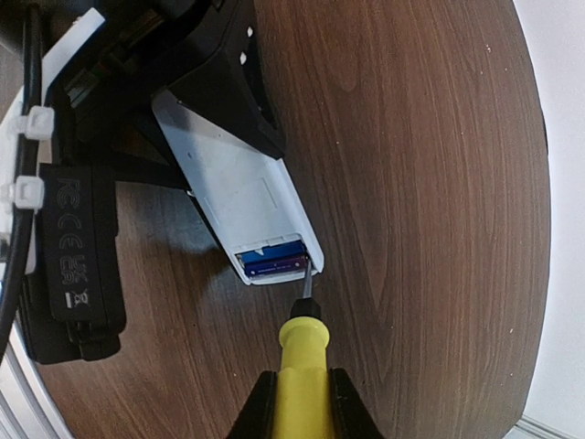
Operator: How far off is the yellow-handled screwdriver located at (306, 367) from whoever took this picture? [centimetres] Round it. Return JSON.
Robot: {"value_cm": 9}
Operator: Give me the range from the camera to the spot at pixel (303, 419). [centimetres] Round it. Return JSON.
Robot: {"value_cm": 6}
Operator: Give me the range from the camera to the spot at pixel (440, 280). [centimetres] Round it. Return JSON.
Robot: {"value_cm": 29}
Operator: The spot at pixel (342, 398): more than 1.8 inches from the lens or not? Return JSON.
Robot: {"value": true}
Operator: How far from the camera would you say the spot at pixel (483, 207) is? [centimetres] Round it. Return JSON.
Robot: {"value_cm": 31}
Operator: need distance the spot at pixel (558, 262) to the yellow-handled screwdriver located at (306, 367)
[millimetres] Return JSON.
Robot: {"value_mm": 594}
